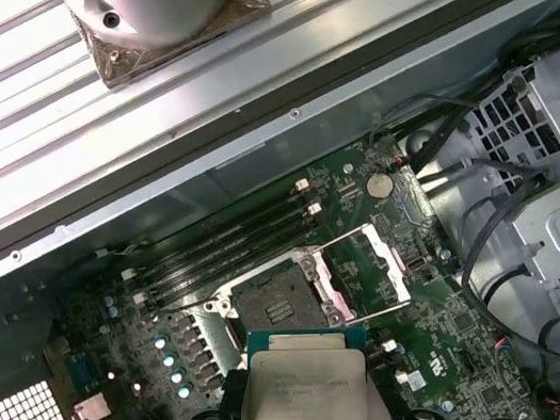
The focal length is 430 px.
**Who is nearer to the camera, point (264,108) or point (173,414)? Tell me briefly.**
Point (264,108) is closer to the camera.

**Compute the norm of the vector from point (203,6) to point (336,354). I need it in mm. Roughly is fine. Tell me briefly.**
Looks like 302 mm.

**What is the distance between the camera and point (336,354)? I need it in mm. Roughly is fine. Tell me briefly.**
155 mm, roughly.

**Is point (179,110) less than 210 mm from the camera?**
no

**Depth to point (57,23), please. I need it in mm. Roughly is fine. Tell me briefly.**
Depth: 384 mm.

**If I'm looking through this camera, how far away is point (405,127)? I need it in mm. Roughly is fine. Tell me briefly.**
It's roughly 351 mm from the lens.

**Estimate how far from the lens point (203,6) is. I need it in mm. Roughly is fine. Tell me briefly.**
It's about 347 mm away.

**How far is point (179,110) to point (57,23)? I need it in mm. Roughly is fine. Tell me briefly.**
Roughly 141 mm in a straight line.

